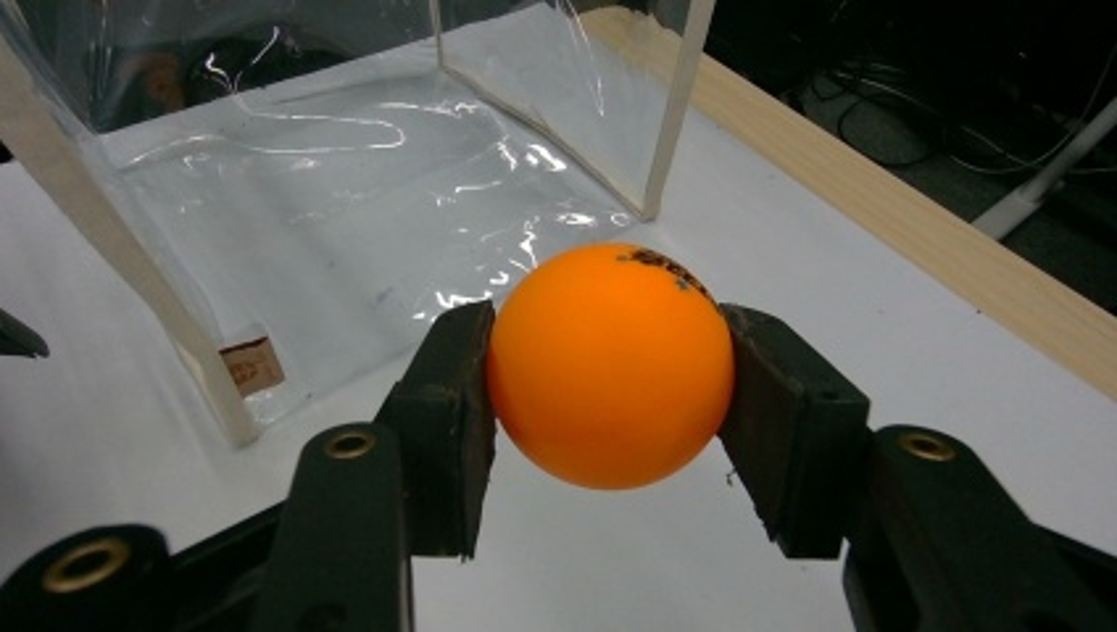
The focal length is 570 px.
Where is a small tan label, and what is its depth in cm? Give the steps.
Position in the image: (248, 359)
Endpoints: (232, 374), (276, 357)
Span in pixels = √((276 - 232)² + (374 - 357)²) = 47 px
True span ≈ 1.7 cm
Depth = focal length × true span / span in pixels = 570 × 1.7 / 47 = 20.6 cm
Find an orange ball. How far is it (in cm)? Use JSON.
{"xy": [609, 346], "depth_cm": 6.7}
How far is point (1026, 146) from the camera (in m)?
1.47
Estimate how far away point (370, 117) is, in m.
0.37
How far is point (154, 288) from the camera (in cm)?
16.3
